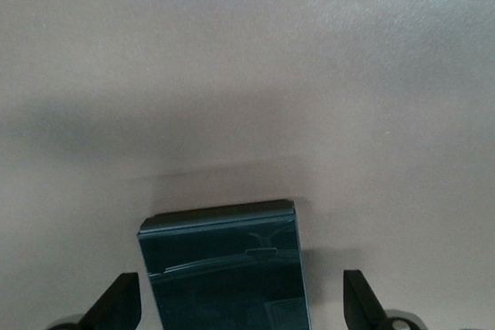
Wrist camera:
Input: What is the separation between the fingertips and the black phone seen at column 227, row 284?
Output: About 0.014 m
